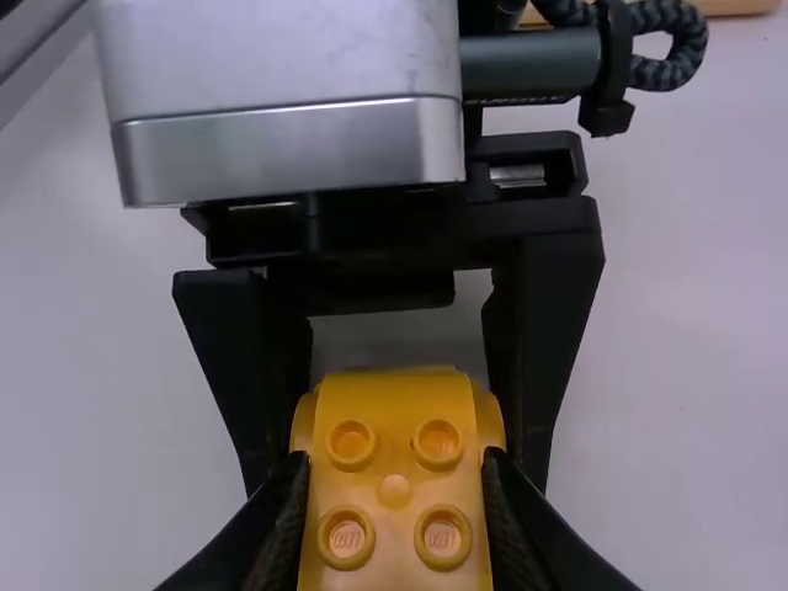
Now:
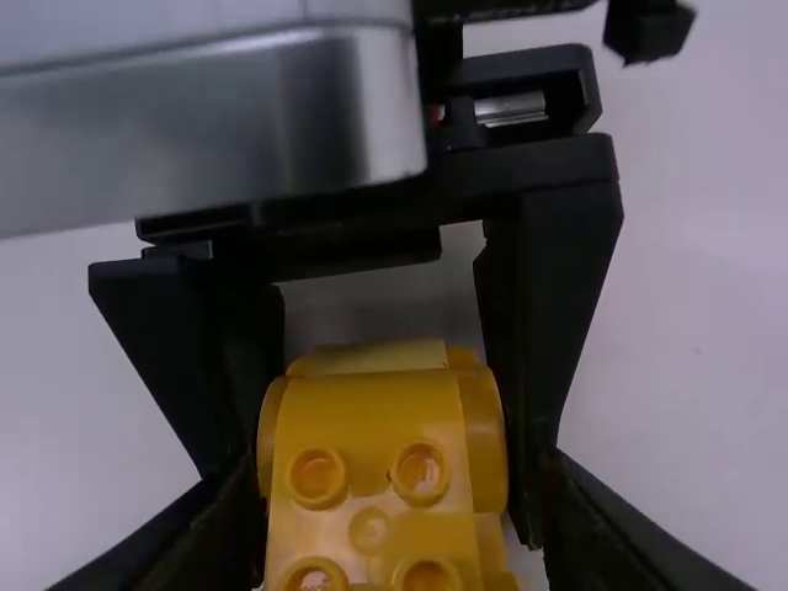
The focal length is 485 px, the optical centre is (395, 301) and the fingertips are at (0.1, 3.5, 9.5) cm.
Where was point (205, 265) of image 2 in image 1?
[264, 283]
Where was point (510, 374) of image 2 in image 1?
[510, 400]
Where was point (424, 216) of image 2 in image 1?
[444, 255]
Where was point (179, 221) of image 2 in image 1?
[244, 246]
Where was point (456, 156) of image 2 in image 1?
[474, 207]
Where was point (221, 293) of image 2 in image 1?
[270, 308]
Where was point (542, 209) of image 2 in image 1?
[539, 249]
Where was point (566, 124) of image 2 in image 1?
[561, 190]
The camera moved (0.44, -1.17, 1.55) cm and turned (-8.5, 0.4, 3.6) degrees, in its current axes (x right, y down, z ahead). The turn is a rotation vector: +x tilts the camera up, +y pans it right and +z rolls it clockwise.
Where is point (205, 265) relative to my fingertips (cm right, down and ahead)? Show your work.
Same point in image 1: (264, 283)
Lens distortion: small
Corrected for the turn = (264, 283) rotated by (8.5, -0.4, -3.6) degrees = (255, 219)
Parallax in x = 255 - 205 = 50 px
Pixels from centre = 255 - 395 = -140 px
Depth = (focal length * move right - pixels from centre * move ahead) / parallax = (485 * 0.44 - (-140) * 1.55) / 50 = (213.4 - (-217)) / 50 = 430.4 / 50 = 8.6 cm
Right of the camera = (x - centre x) * depth / focal length = (205 - 395) * 8.6 / 485 = -3.4 cm
Down from the camera = (y - centre y) * depth / focal length = (265 - 301) * 8.6 / 485 = -0.6 cm
Offset = (right, down, depth) - fingertips = (-3.4, -0.6, 8.6) - (0.1, 3.5, 9.5) = (-3.5, -4.1, -0.9) cm
If I closed now, would that point be between the fingertips? no
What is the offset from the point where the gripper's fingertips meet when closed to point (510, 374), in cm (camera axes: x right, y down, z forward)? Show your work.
Same point in image 1: (510, 400)
Lens distortion: small
Corrected for the turn = (510, 400) rotated by (8.5, -0.4, -3.6) degrees = (508, 320)
Parallax in y = 320 - 374 = -54 px
Pixels from centre = 320 - 301 = 19 px
Depth = (focal length * move down - pixels from centre * move ahead) / parallax = (485 * (-1.17) - 19 * 1.55) / (-54) = (-567.45 - 29.45) / (-54) = -596.9 / (-54) = 11.1 cm
Right of the camera = (x - centre x) * depth / focal length = (510 - 395) * 11.1 / 485 = 2.6 cm
Down from the camera = (y - centre y) * depth / focal length = (374 - 301) * 11.1 / 485 = 1.7 cm
Offset = (right, down, depth) - fingertips = (2.6, 1.7, 11.1) - (0.1, 3.5, 9.5) = (2.5, -1.8, 1.6) cm
If I closed now, would that point be between the fingertips? no
